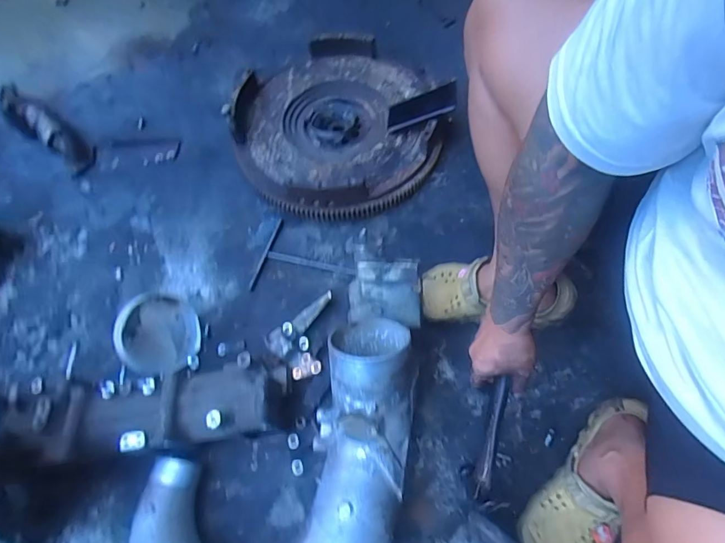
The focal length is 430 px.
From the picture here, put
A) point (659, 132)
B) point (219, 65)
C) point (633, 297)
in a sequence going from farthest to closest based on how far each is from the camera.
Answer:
point (219, 65)
point (633, 297)
point (659, 132)

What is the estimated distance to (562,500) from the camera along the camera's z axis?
0.59m

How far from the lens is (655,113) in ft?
0.79

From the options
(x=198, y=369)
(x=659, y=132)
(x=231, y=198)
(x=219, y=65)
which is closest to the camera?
(x=659, y=132)

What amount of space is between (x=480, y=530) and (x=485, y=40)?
0.62 meters

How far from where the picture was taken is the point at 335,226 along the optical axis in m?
0.96

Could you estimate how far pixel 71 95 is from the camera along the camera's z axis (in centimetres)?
114.4

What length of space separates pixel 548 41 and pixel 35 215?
1113 millimetres

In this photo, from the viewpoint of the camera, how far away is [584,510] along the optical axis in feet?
1.87

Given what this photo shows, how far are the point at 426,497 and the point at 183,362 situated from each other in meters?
0.51

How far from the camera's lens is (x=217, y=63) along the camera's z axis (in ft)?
3.84

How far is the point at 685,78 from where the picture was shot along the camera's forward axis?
0.712ft

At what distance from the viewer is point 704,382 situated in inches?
10.71

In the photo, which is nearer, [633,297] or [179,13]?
[633,297]

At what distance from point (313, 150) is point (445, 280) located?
1.363ft

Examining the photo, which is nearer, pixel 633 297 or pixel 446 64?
pixel 633 297

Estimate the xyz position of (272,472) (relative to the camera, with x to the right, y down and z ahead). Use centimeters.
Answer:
(-15.5, 35.4, 77.1)

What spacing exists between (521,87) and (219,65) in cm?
91.8

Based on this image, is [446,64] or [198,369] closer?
[198,369]

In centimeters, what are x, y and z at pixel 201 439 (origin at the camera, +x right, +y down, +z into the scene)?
(-25.6, 27.1, 71.6)

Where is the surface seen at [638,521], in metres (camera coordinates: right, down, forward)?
(0.292, 0.264, 0.426)

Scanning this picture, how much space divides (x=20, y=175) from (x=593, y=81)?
1261 mm

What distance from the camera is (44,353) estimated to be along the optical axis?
0.91 m
